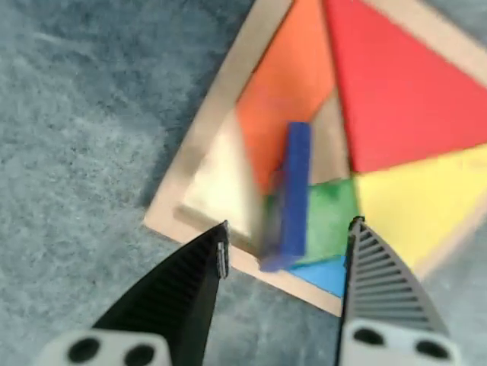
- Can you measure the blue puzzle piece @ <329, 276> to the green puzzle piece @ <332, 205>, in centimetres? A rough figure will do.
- 3 cm
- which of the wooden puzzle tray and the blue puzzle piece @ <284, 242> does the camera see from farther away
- The wooden puzzle tray
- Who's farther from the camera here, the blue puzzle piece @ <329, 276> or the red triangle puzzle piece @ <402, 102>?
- The blue puzzle piece
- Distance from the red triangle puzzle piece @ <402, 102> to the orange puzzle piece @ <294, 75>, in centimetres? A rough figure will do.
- 4 cm
